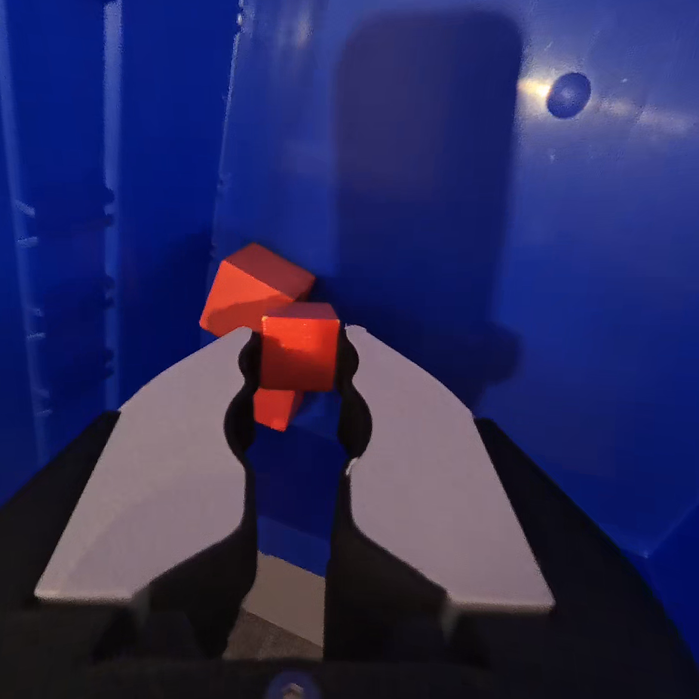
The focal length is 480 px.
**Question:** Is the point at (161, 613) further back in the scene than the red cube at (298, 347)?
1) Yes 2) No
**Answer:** 2

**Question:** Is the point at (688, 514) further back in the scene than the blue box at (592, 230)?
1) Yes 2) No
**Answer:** 1

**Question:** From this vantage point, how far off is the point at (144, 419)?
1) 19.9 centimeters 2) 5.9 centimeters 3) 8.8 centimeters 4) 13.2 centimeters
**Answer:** 3

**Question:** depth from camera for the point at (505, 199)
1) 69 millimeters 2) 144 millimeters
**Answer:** 2

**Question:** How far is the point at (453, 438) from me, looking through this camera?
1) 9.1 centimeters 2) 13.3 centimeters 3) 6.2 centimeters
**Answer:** 1

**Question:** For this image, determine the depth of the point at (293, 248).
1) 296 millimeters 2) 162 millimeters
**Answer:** 2

